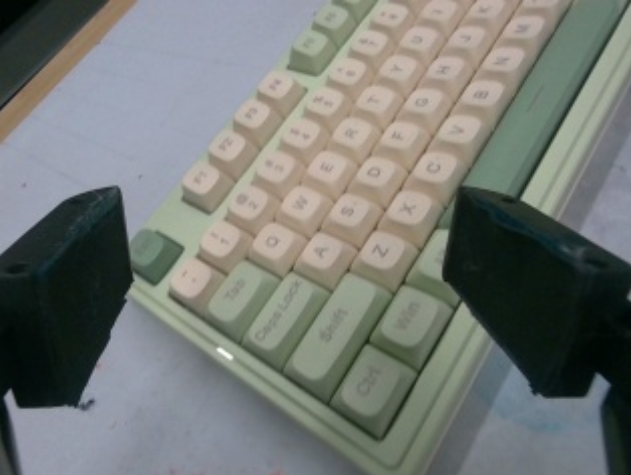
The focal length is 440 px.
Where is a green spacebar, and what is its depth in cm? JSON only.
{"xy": [523, 133], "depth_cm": 15.2}
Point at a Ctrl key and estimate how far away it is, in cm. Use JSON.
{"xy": [378, 379], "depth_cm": 12.8}
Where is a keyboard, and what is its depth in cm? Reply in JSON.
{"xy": [427, 95], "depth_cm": 17.4}
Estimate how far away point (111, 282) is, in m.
0.095
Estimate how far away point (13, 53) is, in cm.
142.8
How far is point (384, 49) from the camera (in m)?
0.194
